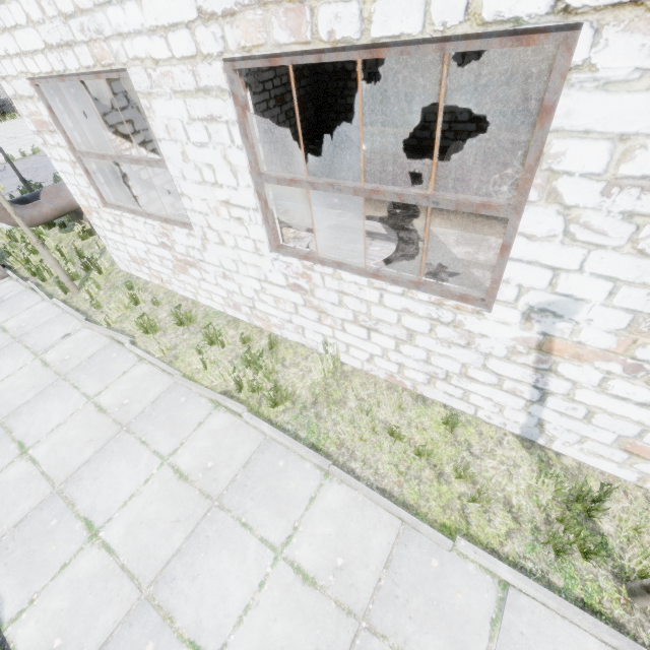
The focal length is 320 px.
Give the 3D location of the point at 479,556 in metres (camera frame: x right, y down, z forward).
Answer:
(1.51, 2.25, 3.16)

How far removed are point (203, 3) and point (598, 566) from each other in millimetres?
6200

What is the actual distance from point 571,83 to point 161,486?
545cm

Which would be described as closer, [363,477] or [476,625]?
[476,625]

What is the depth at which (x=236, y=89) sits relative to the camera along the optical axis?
3.26m

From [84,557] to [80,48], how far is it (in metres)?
6.08

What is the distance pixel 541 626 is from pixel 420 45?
475 cm

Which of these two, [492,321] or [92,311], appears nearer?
[492,321]

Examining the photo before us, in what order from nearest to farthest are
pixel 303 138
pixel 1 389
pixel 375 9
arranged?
pixel 375 9 → pixel 1 389 → pixel 303 138

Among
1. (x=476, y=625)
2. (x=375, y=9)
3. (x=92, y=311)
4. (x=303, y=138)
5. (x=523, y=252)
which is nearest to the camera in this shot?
(x=375, y=9)

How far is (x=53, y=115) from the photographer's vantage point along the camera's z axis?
5508 millimetres

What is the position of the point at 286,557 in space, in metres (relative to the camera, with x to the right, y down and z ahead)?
(-0.40, 2.46, 3.45)

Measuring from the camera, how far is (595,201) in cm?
223

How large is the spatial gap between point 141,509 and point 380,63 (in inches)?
515

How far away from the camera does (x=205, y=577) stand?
340cm

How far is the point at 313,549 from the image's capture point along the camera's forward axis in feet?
11.4

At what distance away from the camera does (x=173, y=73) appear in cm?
351

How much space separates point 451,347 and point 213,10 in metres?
4.00

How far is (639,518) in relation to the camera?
3.35 metres

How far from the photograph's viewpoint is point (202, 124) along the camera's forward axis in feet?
12.3

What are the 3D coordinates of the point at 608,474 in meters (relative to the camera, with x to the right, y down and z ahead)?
(3.21, 1.69, 3.68)

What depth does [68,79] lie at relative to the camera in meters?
4.64

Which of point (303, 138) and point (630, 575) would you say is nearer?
point (630, 575)
